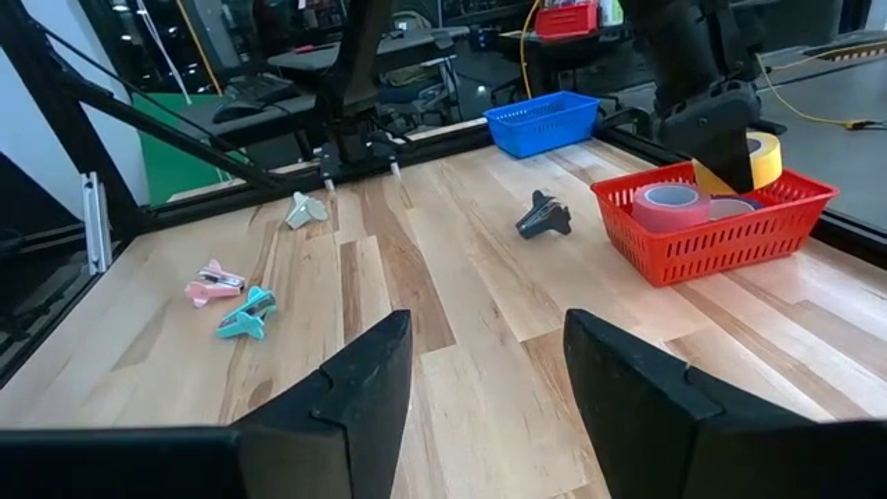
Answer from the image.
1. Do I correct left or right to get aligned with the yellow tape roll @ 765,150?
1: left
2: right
2: right
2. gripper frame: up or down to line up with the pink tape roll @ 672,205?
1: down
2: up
1: down
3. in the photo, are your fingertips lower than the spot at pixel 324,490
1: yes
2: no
2: no
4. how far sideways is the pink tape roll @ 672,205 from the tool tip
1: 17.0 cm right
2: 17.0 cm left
1: 17.0 cm right
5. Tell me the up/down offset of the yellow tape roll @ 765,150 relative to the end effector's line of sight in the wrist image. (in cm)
0.8 cm up
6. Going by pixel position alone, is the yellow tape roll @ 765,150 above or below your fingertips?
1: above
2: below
1: above
